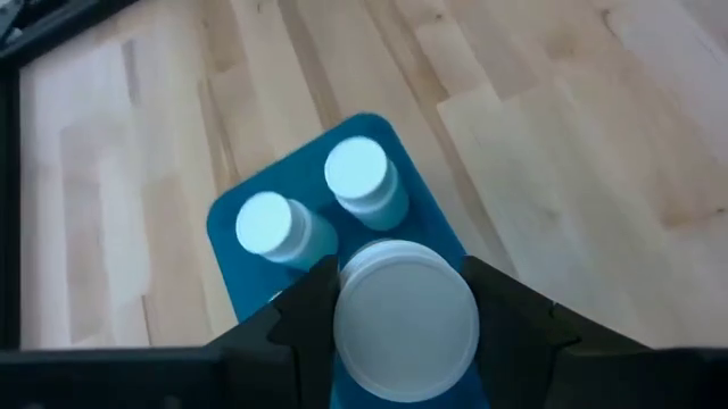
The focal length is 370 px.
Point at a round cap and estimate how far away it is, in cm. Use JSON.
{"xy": [355, 168], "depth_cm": 19.7}
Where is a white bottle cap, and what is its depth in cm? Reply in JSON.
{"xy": [405, 316], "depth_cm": 8.5}
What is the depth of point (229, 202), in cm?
22.2
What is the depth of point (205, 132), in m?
0.325
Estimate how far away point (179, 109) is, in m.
0.341
